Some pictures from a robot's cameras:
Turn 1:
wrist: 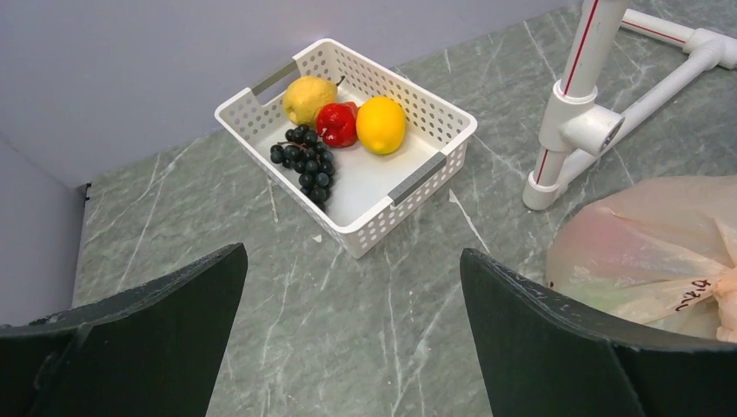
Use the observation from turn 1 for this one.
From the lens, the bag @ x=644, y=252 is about 11.6 inches away.
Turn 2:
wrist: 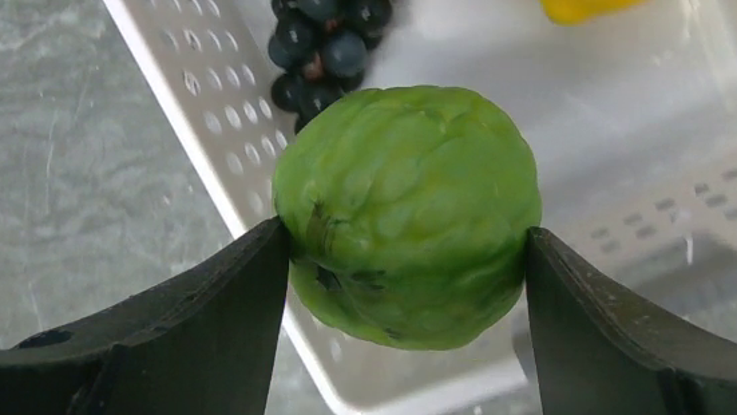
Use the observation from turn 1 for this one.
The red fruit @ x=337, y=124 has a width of 2.2 inches.
